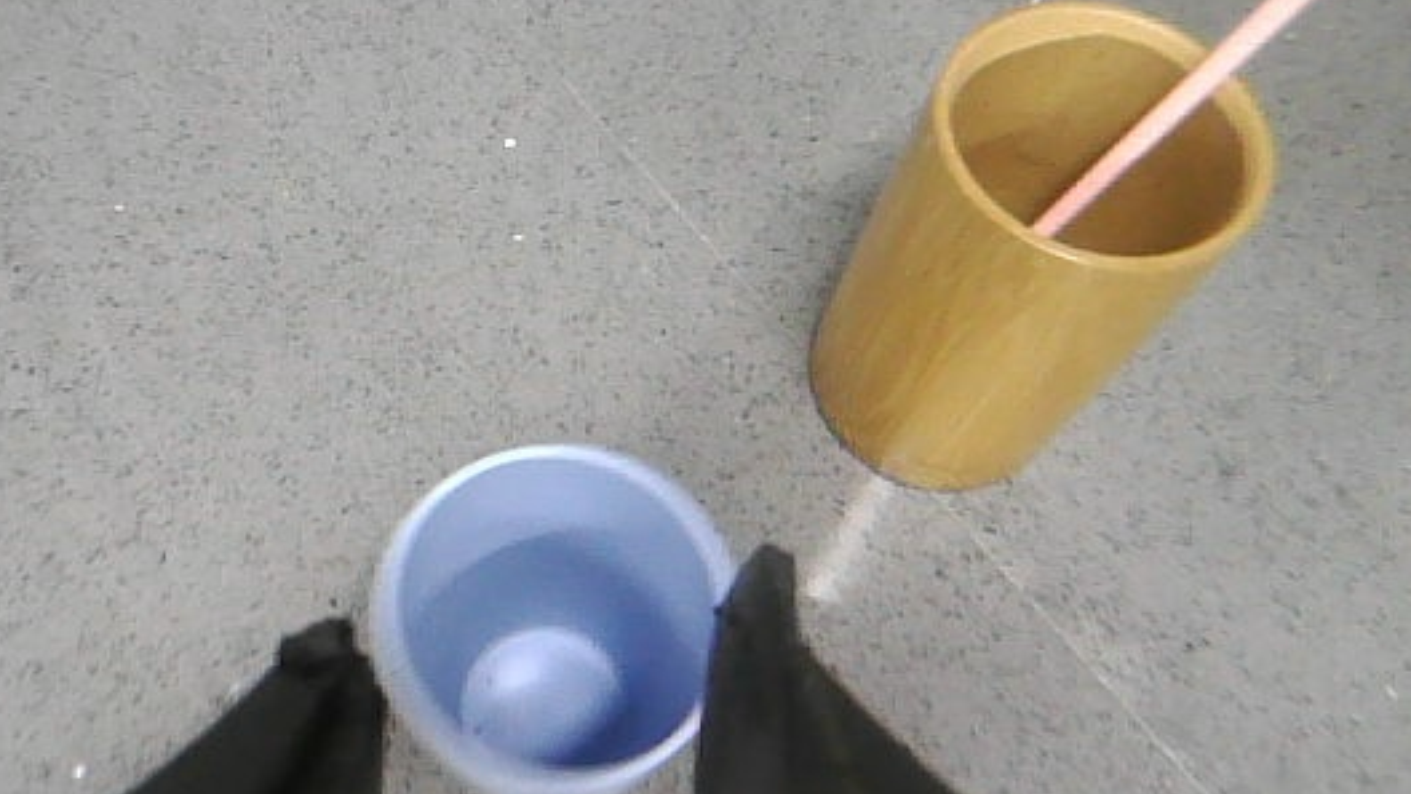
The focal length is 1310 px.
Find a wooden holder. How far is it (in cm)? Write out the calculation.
Location: (971, 330)
Edges: (832, 426), (1193, 43)
Apparent span = sqrt((1193 - 832)^2 + (426 - 43)^2) = 526 px
True span: about 14.8 cm
Distance = focal length * true span / apparent span = 1310 * 14.8 / 526 = 36.9 cm
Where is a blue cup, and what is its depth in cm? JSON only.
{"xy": [549, 586], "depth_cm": 35.7}
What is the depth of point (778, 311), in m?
0.442
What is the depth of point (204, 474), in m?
0.408
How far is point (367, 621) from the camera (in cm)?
39.3
